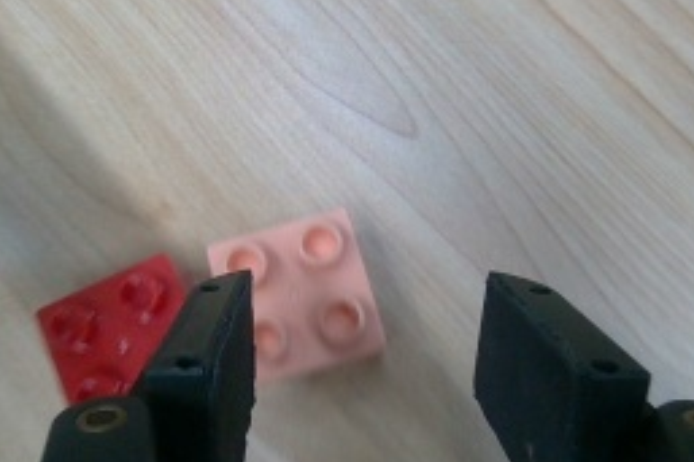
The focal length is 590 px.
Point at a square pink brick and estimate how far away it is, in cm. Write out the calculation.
Pixel: (317, 312)
Edges: (277, 228), (316, 369)
Span in pixels = √((316 − 277)² + (369 − 228)²) = 146 px
Real span ≈ 3.1 cm
Distance = focal length × real span / span in pixels = 590 × 3.1 / 146 = 12.5 cm
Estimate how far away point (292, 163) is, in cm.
14.8
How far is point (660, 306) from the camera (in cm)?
13.6
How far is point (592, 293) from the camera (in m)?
0.138
